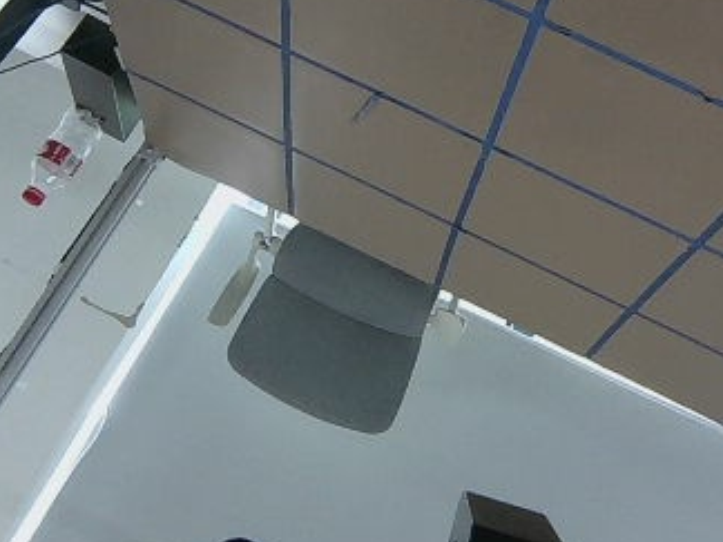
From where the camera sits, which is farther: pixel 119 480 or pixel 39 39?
pixel 119 480

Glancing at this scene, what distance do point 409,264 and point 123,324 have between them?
1.300 m

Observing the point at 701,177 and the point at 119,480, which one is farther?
the point at 119,480

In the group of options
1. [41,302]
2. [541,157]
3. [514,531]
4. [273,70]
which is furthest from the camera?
[41,302]

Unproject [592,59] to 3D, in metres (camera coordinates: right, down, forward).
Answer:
(0.196, -0.180, 0.863)

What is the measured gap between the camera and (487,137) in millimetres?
1069

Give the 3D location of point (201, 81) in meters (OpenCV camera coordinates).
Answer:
(-0.196, -0.233, 1.274)

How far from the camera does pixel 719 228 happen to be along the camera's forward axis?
3.322 feet

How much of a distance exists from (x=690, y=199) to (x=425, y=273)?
1.823 ft

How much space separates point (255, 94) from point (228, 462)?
1472 millimetres

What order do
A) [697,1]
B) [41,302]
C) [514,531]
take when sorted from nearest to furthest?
[514,531], [697,1], [41,302]

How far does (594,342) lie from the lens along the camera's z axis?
4.681 ft

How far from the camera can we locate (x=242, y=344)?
2.460 metres

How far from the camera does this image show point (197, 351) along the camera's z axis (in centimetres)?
259.0

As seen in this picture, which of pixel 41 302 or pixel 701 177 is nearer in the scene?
pixel 701 177

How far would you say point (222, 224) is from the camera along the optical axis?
8.719ft

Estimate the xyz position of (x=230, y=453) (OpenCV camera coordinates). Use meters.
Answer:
(-0.310, 0.435, 2.536)

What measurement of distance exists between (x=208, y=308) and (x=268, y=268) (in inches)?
7.07

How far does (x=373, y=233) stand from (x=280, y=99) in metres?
0.303

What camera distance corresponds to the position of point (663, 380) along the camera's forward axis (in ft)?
4.712

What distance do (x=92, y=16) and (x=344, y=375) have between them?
122.3cm

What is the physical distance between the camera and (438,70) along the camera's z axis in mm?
997

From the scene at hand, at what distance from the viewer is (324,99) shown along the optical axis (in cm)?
116.2
